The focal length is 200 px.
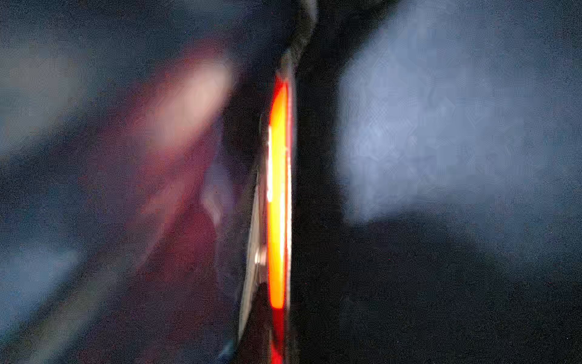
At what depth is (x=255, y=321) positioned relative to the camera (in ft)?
0.235

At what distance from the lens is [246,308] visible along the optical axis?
4.42 inches

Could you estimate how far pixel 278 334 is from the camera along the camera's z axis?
7.8 centimetres

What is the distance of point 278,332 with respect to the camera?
78 millimetres

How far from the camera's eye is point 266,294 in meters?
0.084
